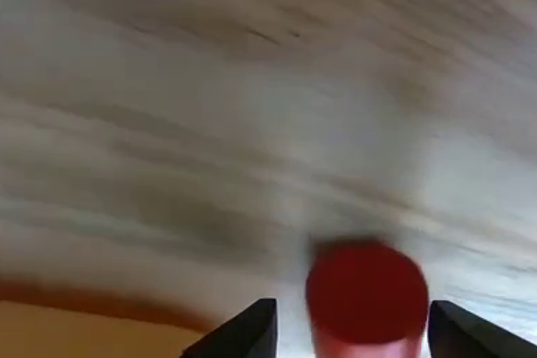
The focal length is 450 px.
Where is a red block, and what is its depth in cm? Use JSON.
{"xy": [364, 285], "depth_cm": 11.3}
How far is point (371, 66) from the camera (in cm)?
8.4
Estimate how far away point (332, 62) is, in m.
0.083
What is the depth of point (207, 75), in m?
0.082
